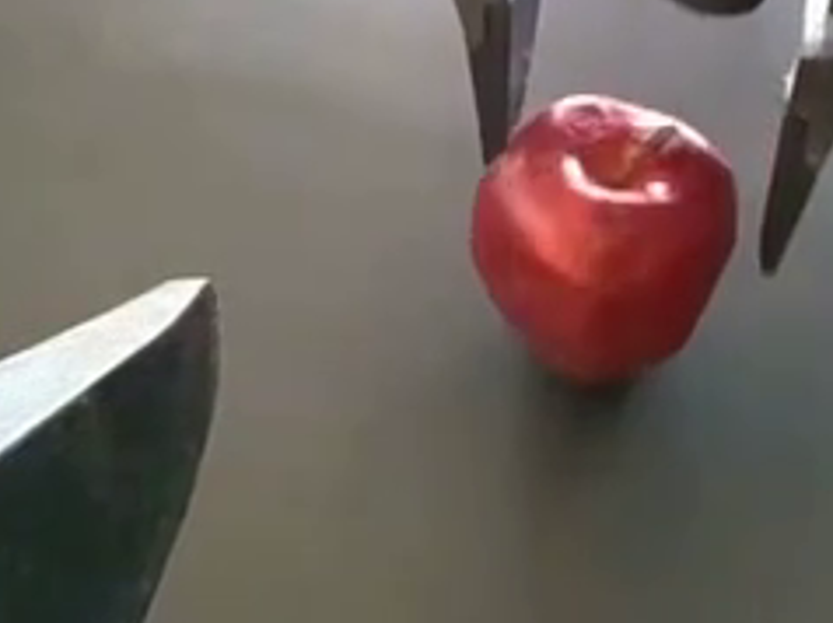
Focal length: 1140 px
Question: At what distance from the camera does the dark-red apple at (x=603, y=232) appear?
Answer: 266 mm.

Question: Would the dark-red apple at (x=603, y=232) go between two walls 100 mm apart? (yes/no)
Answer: Yes

